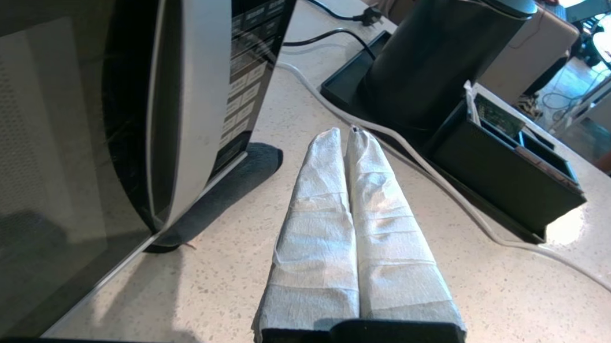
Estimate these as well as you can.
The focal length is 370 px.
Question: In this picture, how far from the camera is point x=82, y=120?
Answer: 0.156 m

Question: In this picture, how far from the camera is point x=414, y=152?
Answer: 0.478 m

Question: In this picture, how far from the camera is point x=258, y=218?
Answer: 0.379 m

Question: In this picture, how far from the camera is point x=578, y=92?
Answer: 2.650 m

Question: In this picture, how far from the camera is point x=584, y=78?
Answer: 2.830 m

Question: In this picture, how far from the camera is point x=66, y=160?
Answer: 0.163 m

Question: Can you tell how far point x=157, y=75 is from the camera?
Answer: 0.161 m

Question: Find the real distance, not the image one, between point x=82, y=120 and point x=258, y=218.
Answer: 0.238 m

